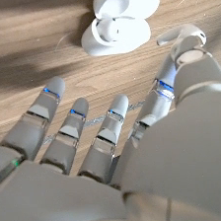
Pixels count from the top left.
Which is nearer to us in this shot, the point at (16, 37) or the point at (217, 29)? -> point at (16, 37)
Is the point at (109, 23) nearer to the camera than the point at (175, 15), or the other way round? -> point at (109, 23)
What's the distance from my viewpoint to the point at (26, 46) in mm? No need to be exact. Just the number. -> 169
